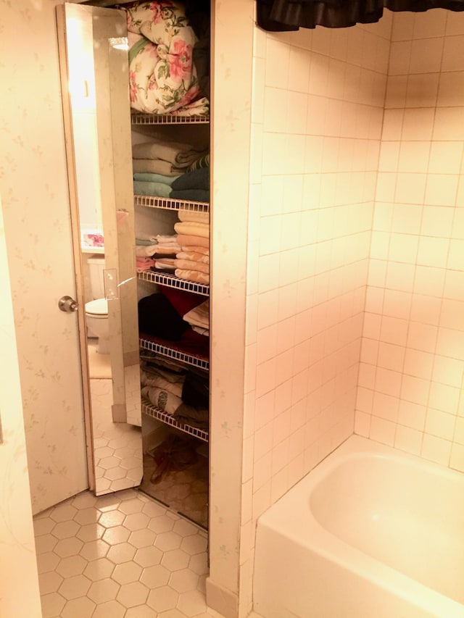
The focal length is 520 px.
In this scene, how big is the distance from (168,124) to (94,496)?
1.70 metres

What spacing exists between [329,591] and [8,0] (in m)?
2.22

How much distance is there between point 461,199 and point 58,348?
172 cm

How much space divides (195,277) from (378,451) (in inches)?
43.7

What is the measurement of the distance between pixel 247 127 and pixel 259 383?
78cm

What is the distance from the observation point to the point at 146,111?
2004 millimetres

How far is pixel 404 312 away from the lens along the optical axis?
7.20ft

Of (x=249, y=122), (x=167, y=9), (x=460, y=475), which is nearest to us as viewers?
(x=249, y=122)

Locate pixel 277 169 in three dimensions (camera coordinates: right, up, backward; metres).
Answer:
(0.13, 0.41, -1.54)

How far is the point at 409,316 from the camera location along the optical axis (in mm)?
2189

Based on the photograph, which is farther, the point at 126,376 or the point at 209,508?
the point at 126,376

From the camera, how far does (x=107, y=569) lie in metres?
2.04

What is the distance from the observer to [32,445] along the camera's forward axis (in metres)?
2.19

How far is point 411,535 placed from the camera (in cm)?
216

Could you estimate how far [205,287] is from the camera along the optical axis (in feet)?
6.74

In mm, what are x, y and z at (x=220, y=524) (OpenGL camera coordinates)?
(-41, -749, -1808)

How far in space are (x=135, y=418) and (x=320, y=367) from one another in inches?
35.2

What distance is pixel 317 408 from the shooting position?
207cm

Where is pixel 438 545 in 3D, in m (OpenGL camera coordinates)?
(0.83, -0.95, -2.10)

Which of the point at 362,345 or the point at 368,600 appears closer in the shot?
the point at 368,600

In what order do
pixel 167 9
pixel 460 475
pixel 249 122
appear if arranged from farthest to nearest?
pixel 460 475
pixel 167 9
pixel 249 122

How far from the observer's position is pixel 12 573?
108 cm

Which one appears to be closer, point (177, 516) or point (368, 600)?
point (368, 600)
